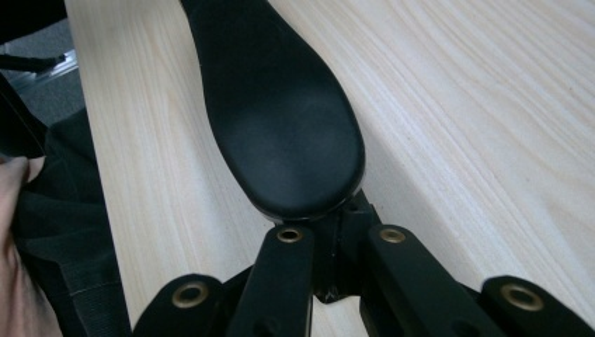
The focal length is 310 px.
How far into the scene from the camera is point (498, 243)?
16.1 cm

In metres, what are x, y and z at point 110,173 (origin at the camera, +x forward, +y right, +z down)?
(0.220, -0.136, 0.004)

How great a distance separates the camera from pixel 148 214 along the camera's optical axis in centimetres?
20.3

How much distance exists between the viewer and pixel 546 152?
0.173m

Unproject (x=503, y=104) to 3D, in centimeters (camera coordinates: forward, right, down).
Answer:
(18.7, 12.8, -3.9)

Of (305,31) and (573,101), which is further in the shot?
(305,31)

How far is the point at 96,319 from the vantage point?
0.187 metres

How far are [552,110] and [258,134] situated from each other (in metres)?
0.185

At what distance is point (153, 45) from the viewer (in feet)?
0.849

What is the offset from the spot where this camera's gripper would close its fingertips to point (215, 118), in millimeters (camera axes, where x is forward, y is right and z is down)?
(3, -40, -25)

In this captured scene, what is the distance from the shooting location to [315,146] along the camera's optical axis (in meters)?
0.095

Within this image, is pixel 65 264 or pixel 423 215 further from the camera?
pixel 65 264

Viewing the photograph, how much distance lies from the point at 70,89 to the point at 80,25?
1091 mm

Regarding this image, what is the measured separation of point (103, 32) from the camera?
276 mm

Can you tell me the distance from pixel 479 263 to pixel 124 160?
0.237 m

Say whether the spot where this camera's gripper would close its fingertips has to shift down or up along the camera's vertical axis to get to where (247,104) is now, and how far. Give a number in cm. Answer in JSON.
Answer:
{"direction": "up", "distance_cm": 3.0}

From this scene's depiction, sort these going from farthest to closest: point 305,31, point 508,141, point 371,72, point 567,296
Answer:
point 305,31, point 371,72, point 508,141, point 567,296

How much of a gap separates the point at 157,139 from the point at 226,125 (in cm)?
13.7

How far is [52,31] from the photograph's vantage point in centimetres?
124.3

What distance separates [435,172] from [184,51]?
21.2 cm

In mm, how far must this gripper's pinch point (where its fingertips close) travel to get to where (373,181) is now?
81

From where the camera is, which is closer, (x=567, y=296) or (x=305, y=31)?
(x=567, y=296)

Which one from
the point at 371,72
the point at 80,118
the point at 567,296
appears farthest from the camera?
the point at 80,118

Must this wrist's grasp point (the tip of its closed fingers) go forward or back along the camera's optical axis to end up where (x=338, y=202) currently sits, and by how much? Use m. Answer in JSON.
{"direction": "back", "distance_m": 0.024}

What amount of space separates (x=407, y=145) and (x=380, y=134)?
18 mm

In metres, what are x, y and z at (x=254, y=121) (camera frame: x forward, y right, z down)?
(0.106, -0.015, -0.016)

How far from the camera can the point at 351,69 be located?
0.707 feet
